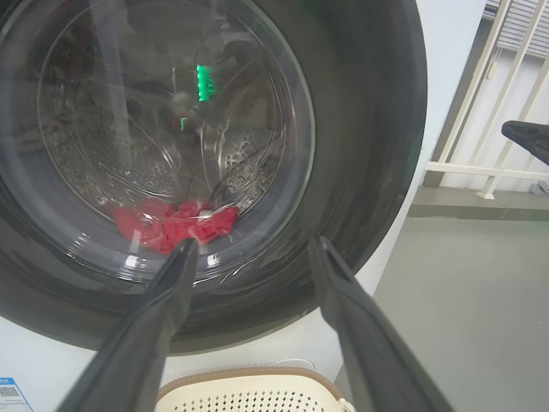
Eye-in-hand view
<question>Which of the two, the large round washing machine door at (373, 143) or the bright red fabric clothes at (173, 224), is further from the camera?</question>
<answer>the bright red fabric clothes</answer>
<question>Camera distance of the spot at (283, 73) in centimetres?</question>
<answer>approx. 26.0 cm</answer>
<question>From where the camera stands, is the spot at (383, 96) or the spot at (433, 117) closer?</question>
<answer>the spot at (383, 96)</answer>
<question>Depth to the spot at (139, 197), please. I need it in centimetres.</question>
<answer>approx. 34.9 cm</answer>
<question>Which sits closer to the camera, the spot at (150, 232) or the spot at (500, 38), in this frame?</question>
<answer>the spot at (150, 232)</answer>
